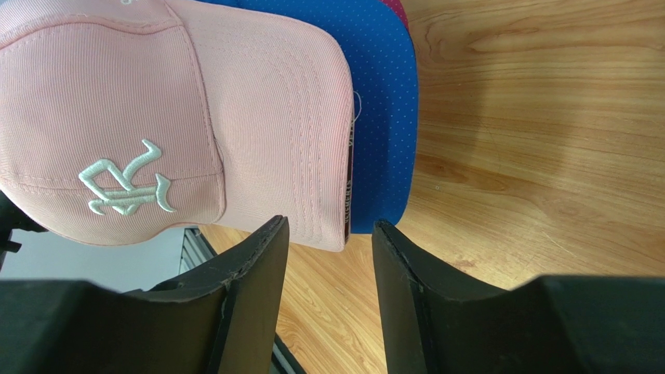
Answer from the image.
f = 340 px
Query: Looking from the camera, how much further away is the spot at pixel (425,149) than the spot at pixel (280,138) (mm)? A rough figure will do. Return JSON.
Result: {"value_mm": 103}
Query: Tell me which of the spot at pixel (43,339) and the spot at pixel (428,77) is more distant from the lens. Return JSON.
Result: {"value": "spot at pixel (428,77)"}
Query: In this image, which is closer: the spot at pixel (447,79) or the spot at pixel (49,213)? Return JSON.
Result: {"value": "spot at pixel (49,213)"}
Query: How distant is the spot at pixel (457,129) from the spot at pixel (280,138) (mm)? A rough figure will do. Return JSON.
Result: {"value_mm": 146}
Query: What's the length of the vector from the spot at pixel (43,339) to the spot at pixel (49,213) (mm)? A rough figure will do. Return JSON.
Result: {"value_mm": 177}
Query: Along the viewing direction, how far away is the spot at pixel (457,129) (mm)? A rough figure will do. Return JSON.
Result: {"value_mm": 248}
